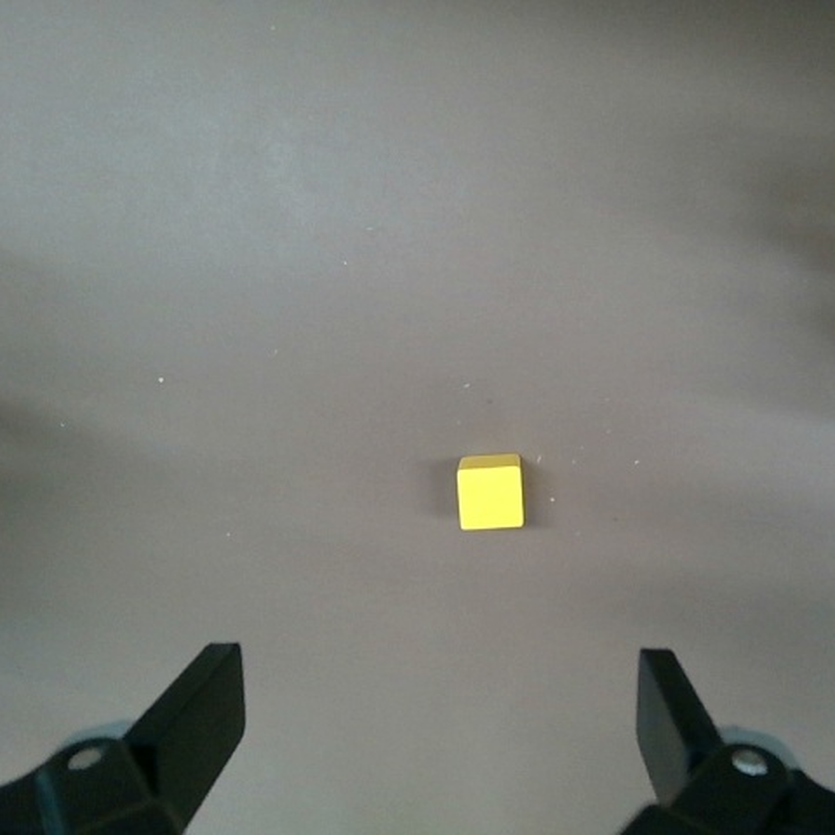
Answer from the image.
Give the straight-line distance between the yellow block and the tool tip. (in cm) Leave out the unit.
35.9

